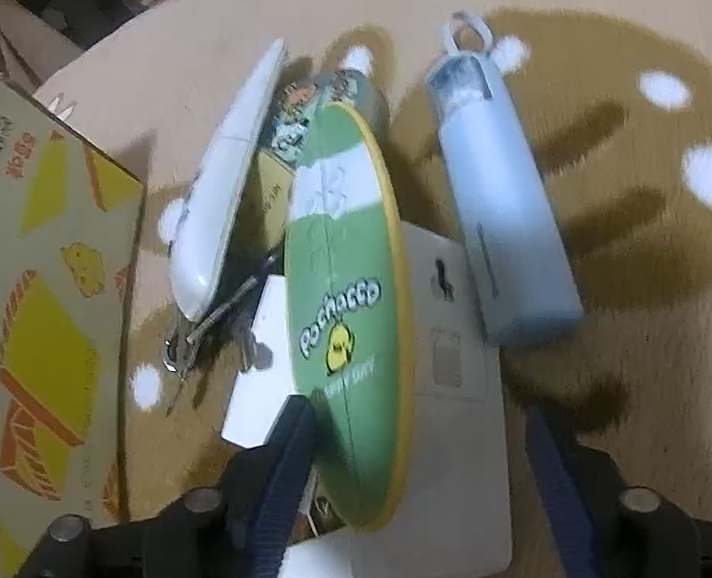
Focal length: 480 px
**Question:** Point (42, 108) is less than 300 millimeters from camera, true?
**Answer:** yes

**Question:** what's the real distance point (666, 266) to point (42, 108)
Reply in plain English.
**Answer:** approx 266 millimeters

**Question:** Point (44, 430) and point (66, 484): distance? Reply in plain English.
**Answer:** Roughly 26 millimeters in a straight line.

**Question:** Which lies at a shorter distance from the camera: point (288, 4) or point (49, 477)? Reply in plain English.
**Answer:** Point (49, 477) is nearer.

